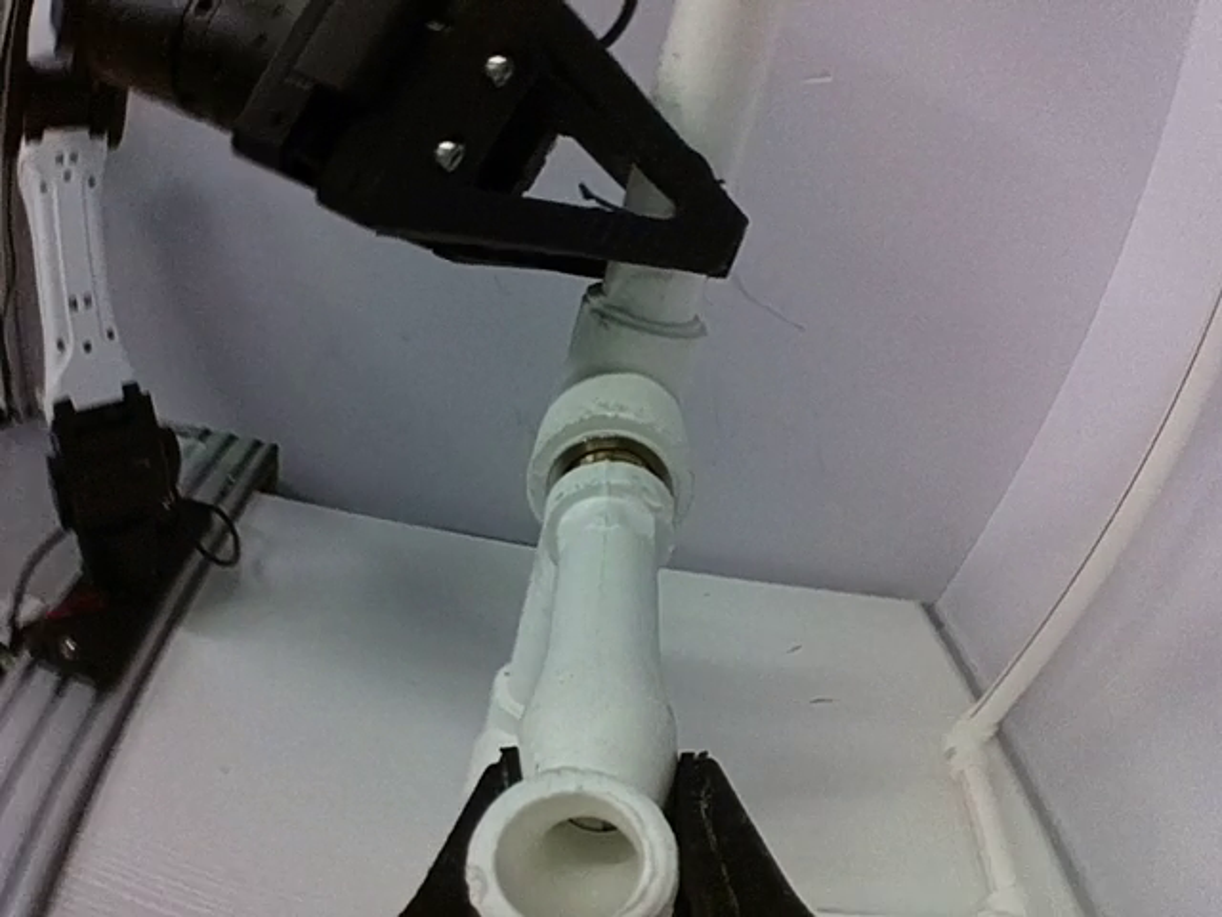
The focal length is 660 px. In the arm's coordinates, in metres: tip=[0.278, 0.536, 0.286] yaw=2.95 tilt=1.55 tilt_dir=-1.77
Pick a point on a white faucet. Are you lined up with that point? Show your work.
White faucet: pixel (604, 629)
Going straight down, the gripper lands at: (611, 788)
Error right in the picture ≈ -0.007 m
Error up in the picture ≈ 0.018 m
Picture right, in the arm's axes = (cos(yaw), sin(yaw)) = (cos(2.95), sin(2.95)) = (-0.982, 0.190)
Picture up, in the arm's axes = (-sin(yaw), cos(yaw)) = (-0.190, -0.982)
Move = error right × picture right + error up × picture up = -0.007 × (-0.982, 0.190) + 0.018 × (-0.190, -0.982) = (0.003, -0.019) m
Target = tip + move = (0.278, 0.536) + (0.003, -0.019) = (0.281, 0.517) m
Length of the move = √(0.003² + (-0.019)²) = 0.019 m
Lined up (within 0.02 m)? 0.019 < 0.02, so yes
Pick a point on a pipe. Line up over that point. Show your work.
Pipe: pixel (716, 58)
Going straight down, the gripper lands at: (611, 788)
Error right in the picture ≈ -0.007 m, ignoring height (the point only appears right of the landing spot because of the viewpoint)
Error up in the picture ≈ 0.101 m
Picture right, in the arm's axes = (cos(yaw), sin(yaw)) = (cos(2.95), sin(2.95)) = (-0.982, 0.190)
Picture up, in the arm's axes = (-sin(yaw), cos(yaw)) = (-0.190, -0.982)
Move = error right × picture right + error up × picture up = -0.007 × (-0.982, 0.190) + 0.101 × (-0.190, -0.982) = (-0.012, -0.101) m
Target = tip + move = (0.278, 0.536) + (-0.012, -0.101) = (0.266, 0.435) m
Length of the move = √((-0.012)² + (-0.101)²) = 0.102 m
Lined up already (within 0.02 m)? 0.102 ≥ 0.02, so no
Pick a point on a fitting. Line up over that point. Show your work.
Fitting: pixel (611, 411)
Going straight down, the gripper lands at: (611, 788)
Error right in the picture ≈ -0.007 m
Error up in the picture ≈ 0.075 m
Picture right, in the arm's axes = (cos(yaw), sin(yaw)) = (cos(2.95), sin(2.95)) = (-0.982, 0.190)
Picture up, in the arm's axes = (-sin(yaw), cos(yaw)) = (-0.190, -0.982)
Move = error right × picture right + error up × picture up = -0.007 × (-0.982, 0.190) + 0.075 × (-0.190, -0.982) = (-0.007, -0.075) m
Target = tip + move = (0.278, 0.536) + (-0.007, -0.075) = (0.271, 0.461) m
Length of the move = √((-0.007)² + (-0.075)²) = 0.075 m
Lined up already (within 0.02 m)? 0.075 ≥ 0.02, so no
